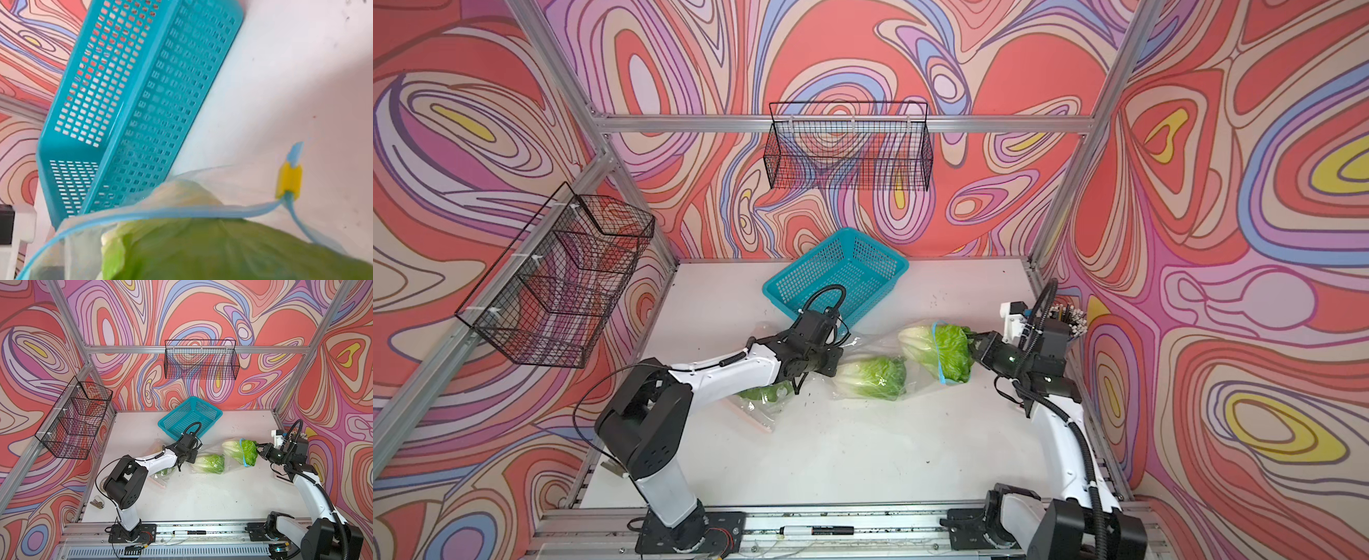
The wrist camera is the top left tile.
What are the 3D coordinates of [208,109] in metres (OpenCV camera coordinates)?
(0.026, -0.033, 0.429)

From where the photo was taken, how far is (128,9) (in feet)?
1.804

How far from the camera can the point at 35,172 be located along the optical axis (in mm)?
928

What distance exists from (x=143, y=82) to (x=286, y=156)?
0.150 meters

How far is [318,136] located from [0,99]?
846 mm

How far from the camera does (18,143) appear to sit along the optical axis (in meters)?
0.918

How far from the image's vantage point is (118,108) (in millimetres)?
595

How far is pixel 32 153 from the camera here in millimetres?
939

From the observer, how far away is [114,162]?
0.373 metres

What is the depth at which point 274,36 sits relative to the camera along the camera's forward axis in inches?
14.91

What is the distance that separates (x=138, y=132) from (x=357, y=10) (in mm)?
230

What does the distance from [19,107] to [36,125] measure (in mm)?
67

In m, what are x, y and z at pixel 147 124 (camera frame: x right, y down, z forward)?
(-0.044, -0.015, 0.381)

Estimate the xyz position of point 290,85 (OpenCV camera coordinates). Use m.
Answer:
(0.098, -0.047, 0.343)

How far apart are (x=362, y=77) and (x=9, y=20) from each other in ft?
2.100

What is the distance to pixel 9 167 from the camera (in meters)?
0.886

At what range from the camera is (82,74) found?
1.822 feet
